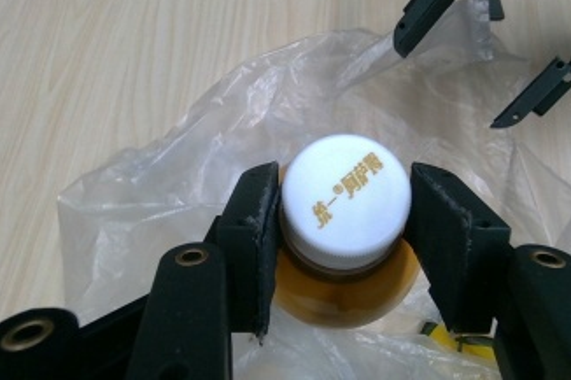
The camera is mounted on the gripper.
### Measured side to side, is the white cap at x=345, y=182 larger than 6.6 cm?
No.

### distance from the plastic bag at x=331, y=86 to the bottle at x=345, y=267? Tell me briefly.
Just about 21.1 cm.

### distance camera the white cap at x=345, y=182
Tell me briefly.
Maybe 9.0 cm.

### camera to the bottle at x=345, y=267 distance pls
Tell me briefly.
Somewhere near 9.0 cm.

